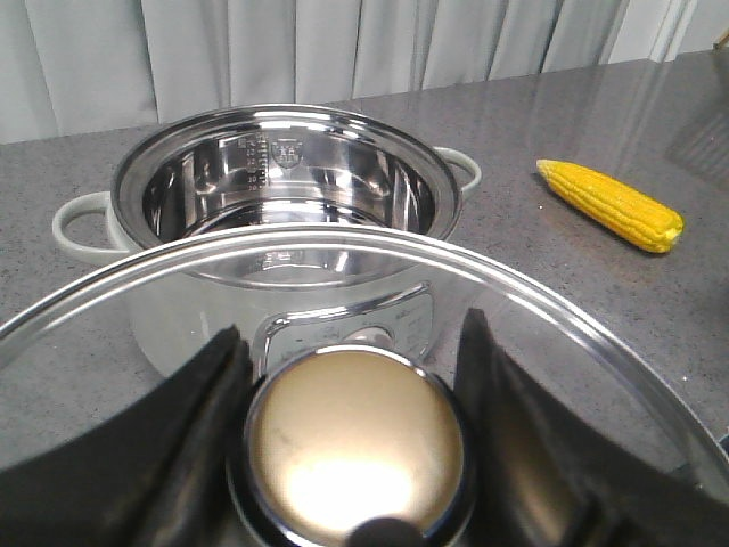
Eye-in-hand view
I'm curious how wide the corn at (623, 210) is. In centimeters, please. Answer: I'd put it at 4.7 cm.
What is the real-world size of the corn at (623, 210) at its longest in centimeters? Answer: About 18.2 cm.
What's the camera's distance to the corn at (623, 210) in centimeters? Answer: 58.2 cm or so.
